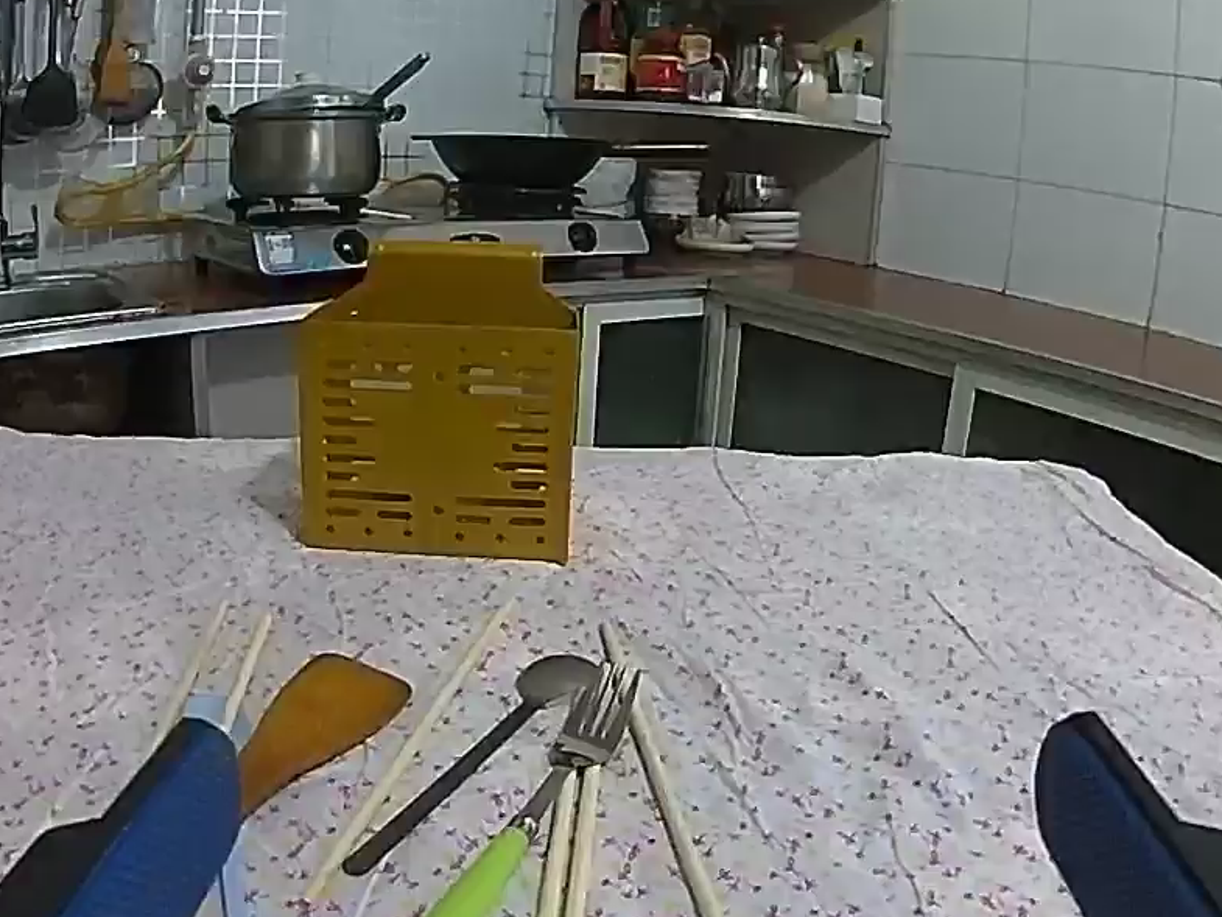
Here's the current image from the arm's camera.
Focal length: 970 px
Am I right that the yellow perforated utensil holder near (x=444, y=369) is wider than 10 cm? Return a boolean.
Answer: true
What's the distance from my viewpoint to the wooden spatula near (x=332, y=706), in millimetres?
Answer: 364 mm
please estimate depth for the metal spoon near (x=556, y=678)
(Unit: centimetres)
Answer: 40.4 cm
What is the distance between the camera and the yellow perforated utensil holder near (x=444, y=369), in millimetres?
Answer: 493 mm
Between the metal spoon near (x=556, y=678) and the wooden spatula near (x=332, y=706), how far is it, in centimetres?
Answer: 9.6 cm
